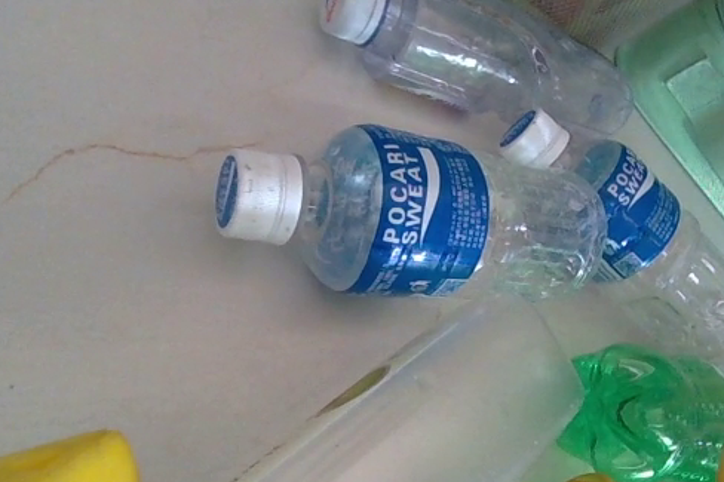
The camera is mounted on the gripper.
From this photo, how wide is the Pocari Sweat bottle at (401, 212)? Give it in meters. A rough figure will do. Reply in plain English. To grasp the Pocari Sweat bottle at (401, 212), the gripper must open about 0.06 m.
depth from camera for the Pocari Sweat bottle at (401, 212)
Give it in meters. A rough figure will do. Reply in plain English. The distance between the lens and the Pocari Sweat bottle at (401, 212) is 0.19 m.
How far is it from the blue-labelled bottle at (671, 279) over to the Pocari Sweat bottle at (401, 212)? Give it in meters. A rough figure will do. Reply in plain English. The distance of the blue-labelled bottle at (671, 279) from the Pocari Sweat bottle at (401, 212) is about 0.17 m.
